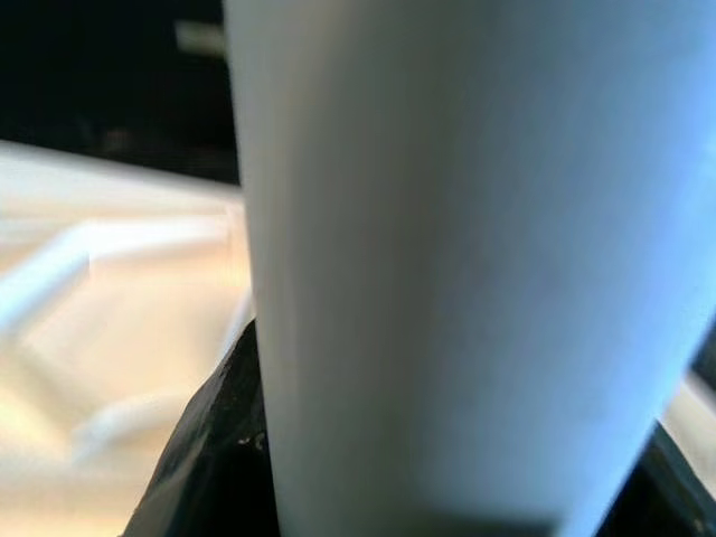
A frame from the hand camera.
<question>Guess how far the leg seen at x=448, y=257 is from the lens. Roughly is fine. Use a full sentence.</question>
<answer>The leg seen at x=448, y=257 has a depth from the camera of 50 millimetres.</answer>
<question>Is it pixel x=21, y=515 or pixel x=248, y=426 that's farther from the camera? Use a full sentence.</question>
<answer>Out of pixel x=21, y=515 and pixel x=248, y=426, the one further from the camera is pixel x=21, y=515.</answer>
<question>what's the real distance pixel x=474, y=91 to the leg seen at x=448, y=257
Roughly is fine. Use a full sentence.</question>
<answer>A string stretched from pixel x=474, y=91 to the leg seen at x=448, y=257 would measure 17 millimetres.</answer>
<question>Let me know whether pixel x=91, y=308 is farther from the camera than 100 millimetres. Write 1 for yes and 0 for no.</question>
<answer>1</answer>
<question>Tell me the distance from the camera to pixel x=348, y=131. Roughly is fine. Use a full sentence.</question>
<answer>From the viewpoint of this photo, pixel x=348, y=131 is 49 millimetres away.</answer>
<question>What depth would a depth sensor at the camera report for pixel x=67, y=486? Roughly is fine. Use a full sentence.</question>
<answer>The depth of pixel x=67, y=486 is 149 millimetres.</answer>
<question>Depth of pixel x=474, y=91 from the viewer? Roughly is fine. Use a full sentence.</question>
<answer>The camera is separated from pixel x=474, y=91 by 45 millimetres.</answer>
